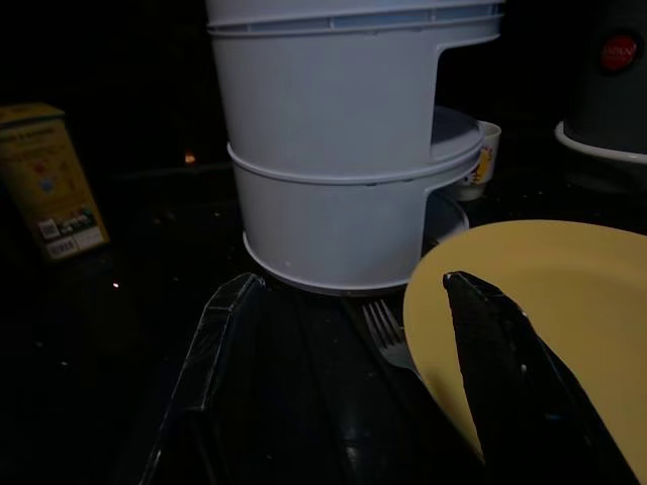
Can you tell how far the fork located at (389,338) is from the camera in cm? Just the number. 30.4
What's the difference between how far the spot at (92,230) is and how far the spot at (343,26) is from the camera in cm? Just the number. 19.2
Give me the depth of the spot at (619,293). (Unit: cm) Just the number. 26.2
